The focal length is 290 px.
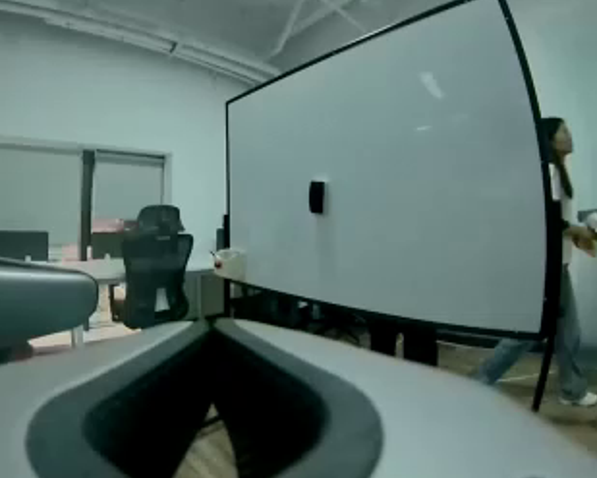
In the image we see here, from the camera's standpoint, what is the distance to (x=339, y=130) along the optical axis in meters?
0.943

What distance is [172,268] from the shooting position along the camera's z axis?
6.042 ft

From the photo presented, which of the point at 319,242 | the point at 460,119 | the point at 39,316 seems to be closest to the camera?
the point at 39,316

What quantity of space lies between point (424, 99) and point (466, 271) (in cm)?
46.4

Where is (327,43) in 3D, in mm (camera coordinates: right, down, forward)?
(414, -2012, 2732)

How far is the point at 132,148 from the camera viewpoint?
2.312 meters

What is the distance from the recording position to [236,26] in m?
2.778

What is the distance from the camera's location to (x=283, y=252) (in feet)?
3.744

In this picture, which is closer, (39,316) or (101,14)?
(39,316)

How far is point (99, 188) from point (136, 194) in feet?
1.190

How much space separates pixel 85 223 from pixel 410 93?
2573 mm

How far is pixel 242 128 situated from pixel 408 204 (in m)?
0.775

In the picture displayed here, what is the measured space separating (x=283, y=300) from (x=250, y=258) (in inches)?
38.63

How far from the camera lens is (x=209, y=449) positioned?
1.304 m

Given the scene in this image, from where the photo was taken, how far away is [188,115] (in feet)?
8.888

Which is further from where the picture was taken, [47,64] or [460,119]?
[47,64]

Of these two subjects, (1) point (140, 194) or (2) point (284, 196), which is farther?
(1) point (140, 194)

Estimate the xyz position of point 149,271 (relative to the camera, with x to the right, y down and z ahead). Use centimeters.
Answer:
(-93.1, 24.2, 172.5)

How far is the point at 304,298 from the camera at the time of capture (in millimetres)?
1094

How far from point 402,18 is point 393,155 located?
7.436ft

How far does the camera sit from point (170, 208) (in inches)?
68.18

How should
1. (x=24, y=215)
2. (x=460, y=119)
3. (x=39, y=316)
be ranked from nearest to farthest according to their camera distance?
1. (x=39, y=316)
2. (x=460, y=119)
3. (x=24, y=215)

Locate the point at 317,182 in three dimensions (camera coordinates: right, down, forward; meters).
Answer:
(0.068, -0.185, 0.989)
